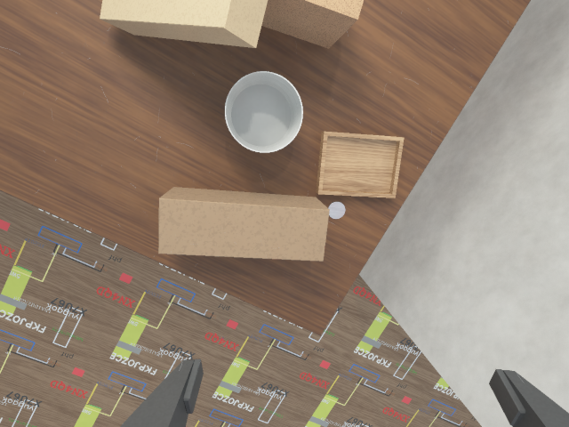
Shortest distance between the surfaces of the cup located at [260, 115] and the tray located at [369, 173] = 4 centimeters
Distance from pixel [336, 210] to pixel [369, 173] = 6 centimeters
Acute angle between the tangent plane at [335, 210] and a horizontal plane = 0°
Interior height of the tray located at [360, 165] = 1 centimeter
